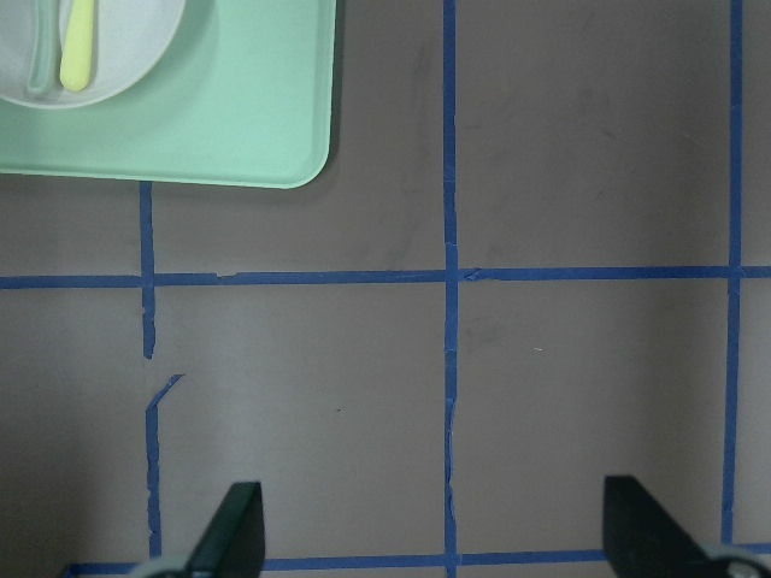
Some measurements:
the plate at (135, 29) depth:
44 cm
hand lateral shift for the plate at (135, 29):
left 21 cm
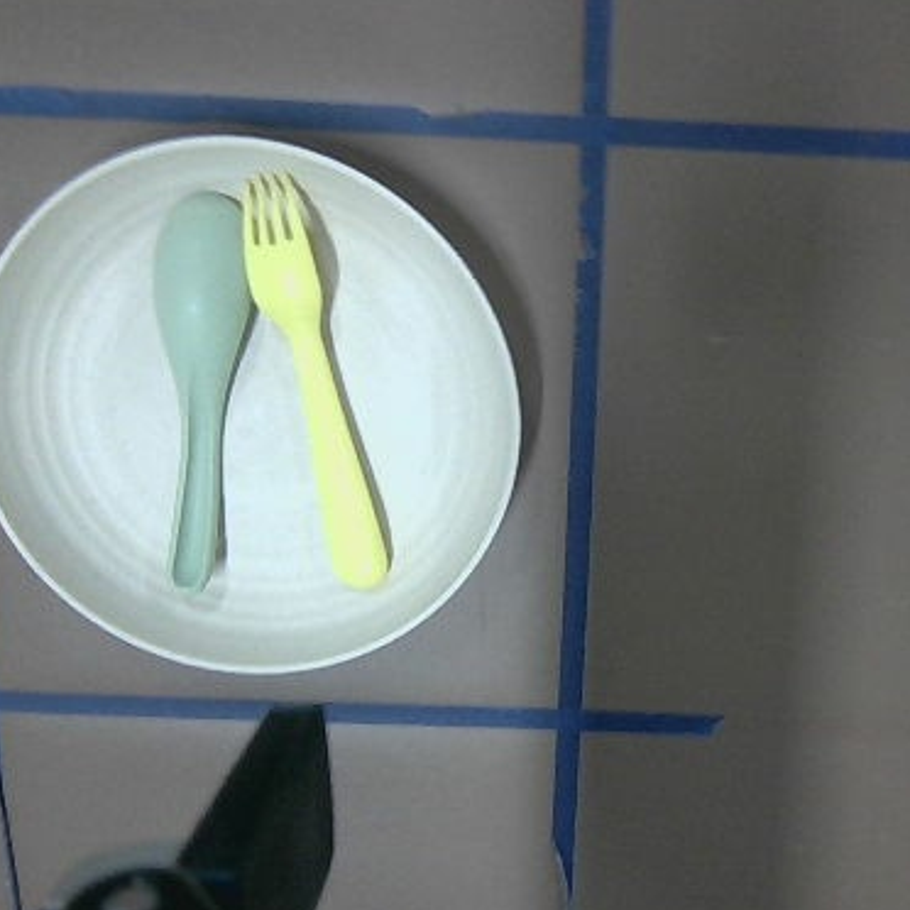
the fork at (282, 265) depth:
41 cm
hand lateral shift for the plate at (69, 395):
left 21 cm
